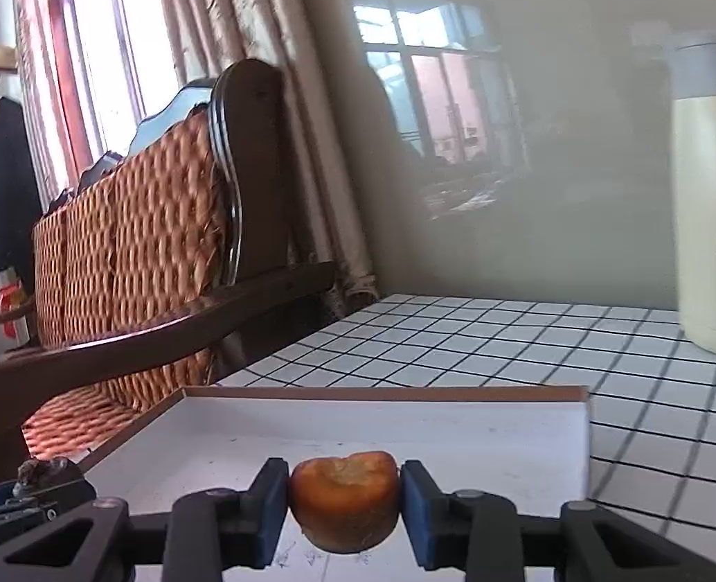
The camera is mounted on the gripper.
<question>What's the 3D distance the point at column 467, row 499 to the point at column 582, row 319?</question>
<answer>That's roughly 46.7 centimetres.</answer>
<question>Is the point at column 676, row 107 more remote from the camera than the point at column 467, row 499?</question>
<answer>Yes.</answer>
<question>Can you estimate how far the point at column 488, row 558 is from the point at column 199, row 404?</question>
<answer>Roughly 38.8 centimetres in a straight line.</answer>
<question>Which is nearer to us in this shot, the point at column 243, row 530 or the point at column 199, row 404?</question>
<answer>Closer: the point at column 243, row 530</answer>
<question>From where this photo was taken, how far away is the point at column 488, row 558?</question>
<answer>Its depth is about 6.8 centimetres.</answer>
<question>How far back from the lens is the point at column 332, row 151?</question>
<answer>Roughly 76.1 centimetres from the viewpoint.</answer>
